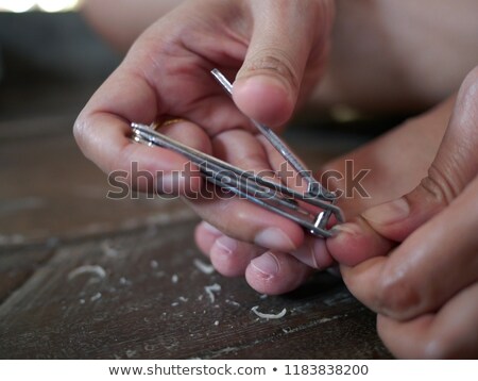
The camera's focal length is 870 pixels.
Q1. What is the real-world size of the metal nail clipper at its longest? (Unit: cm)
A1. 7.6

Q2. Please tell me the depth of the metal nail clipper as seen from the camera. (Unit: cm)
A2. 28.3

